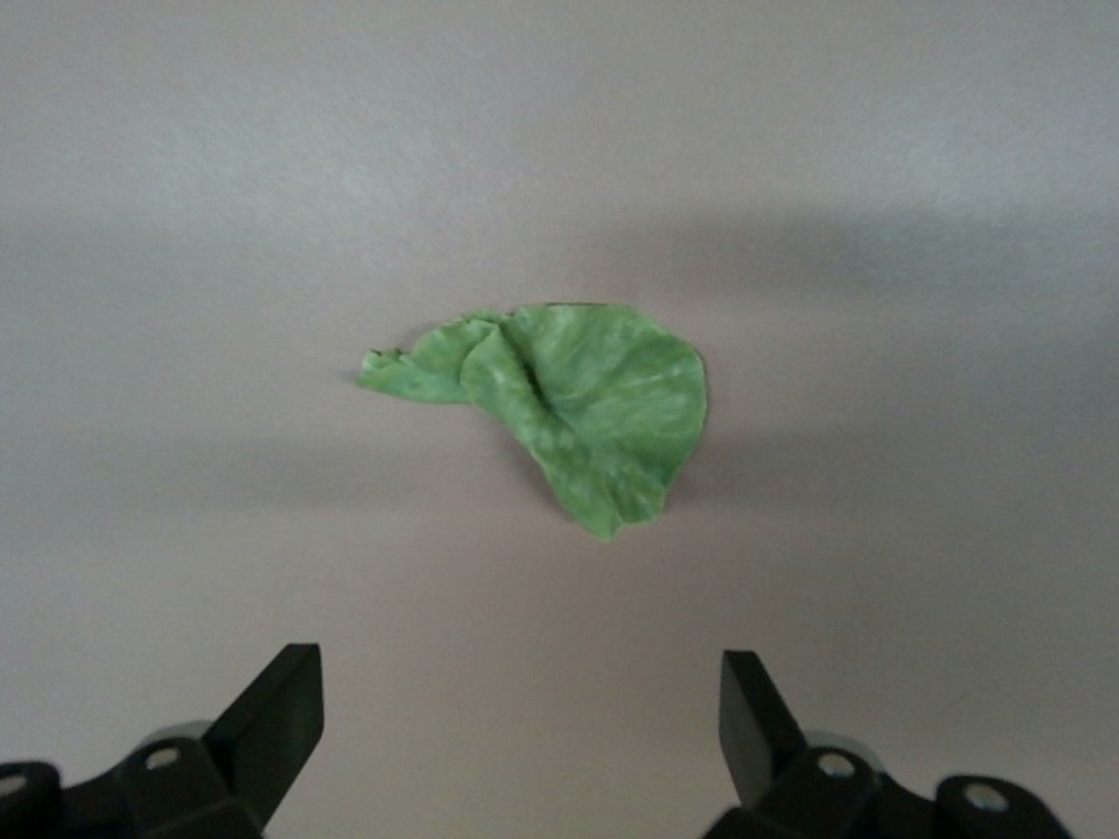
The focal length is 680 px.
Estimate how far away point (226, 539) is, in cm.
32.3
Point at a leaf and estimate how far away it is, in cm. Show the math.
Pixel: (600, 392)
Opposite edges: (455, 320), (680, 464)
Span in pixels = √((680 − 455)² + (464 − 320)²) = 267 px
True span ≈ 11.7 cm
Distance = focal length × true span / span in pixels = 680 × 11.7 / 267 = 29.8 cm
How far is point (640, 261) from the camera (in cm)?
28.1
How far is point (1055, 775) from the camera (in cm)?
35.0
